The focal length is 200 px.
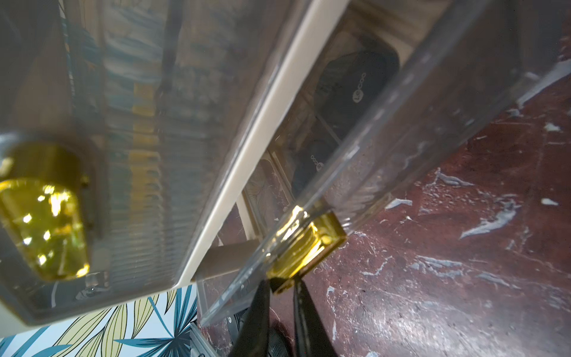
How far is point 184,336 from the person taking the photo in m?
0.676

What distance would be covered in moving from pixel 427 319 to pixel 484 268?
0.058 m

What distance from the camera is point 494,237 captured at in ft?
0.437

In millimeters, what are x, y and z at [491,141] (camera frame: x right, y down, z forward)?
(143, -21, 135)

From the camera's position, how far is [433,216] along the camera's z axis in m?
0.159

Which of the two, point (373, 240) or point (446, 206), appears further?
point (373, 240)

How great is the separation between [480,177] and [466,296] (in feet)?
0.263

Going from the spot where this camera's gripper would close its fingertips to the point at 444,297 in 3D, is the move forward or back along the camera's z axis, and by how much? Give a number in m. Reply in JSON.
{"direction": "forward", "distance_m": 0.058}

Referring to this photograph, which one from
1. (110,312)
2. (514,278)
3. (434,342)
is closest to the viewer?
(514,278)

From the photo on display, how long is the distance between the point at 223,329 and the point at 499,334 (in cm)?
50.5

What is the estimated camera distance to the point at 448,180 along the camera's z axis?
0.152 m

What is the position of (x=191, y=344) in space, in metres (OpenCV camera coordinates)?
(-0.293, 0.524, 0.667)

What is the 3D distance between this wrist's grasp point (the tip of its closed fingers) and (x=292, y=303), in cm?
22.6

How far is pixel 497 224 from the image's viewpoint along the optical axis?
13.2 cm

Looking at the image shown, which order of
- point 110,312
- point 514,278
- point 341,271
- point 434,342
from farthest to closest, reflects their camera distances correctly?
1. point 110,312
2. point 341,271
3. point 434,342
4. point 514,278

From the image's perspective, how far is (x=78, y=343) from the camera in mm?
531

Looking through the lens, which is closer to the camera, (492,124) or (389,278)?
(492,124)

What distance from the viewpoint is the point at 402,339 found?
175mm

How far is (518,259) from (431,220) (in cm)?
4.7

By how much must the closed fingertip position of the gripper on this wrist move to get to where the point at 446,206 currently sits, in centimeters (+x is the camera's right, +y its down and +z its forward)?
(12.7, -2.8, 5.8)

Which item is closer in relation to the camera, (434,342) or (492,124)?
(492,124)

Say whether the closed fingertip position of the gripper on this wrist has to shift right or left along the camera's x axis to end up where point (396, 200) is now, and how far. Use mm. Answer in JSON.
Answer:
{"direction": "right", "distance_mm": 105}

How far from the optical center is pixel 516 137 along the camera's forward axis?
0.127 meters

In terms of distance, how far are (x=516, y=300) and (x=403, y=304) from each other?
7.1 centimetres

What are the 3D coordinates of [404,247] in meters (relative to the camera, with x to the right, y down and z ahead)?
(0.109, 0.059, 0.176)

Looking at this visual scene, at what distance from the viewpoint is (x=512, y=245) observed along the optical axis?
0.127 metres

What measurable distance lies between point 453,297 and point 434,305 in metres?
0.016
